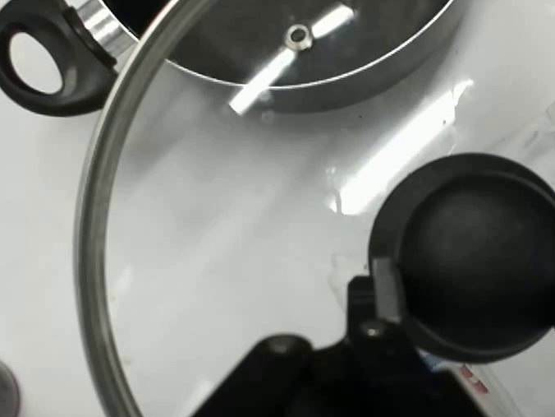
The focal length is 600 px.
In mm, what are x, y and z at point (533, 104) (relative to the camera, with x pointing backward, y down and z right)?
(-401, -73, 177)

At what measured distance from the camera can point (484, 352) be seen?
152 mm

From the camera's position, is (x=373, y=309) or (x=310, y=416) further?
(x=373, y=309)

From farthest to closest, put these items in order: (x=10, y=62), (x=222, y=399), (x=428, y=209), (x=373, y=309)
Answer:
1. (x=10, y=62)
2. (x=428, y=209)
3. (x=373, y=309)
4. (x=222, y=399)

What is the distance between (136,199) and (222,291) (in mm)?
96

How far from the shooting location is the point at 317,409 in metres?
0.114

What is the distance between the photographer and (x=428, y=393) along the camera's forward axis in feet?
0.311

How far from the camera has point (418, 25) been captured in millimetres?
347

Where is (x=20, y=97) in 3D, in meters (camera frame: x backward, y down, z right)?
(-0.379, -0.064, -0.146)

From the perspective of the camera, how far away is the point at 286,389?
105mm

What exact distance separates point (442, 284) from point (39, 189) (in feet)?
1.371

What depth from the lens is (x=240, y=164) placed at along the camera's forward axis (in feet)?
1.499

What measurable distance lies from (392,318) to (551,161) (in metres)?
0.271

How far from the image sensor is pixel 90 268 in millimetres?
215

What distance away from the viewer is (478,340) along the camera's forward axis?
5.96 inches

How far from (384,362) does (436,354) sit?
52 millimetres

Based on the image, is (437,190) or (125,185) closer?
(437,190)
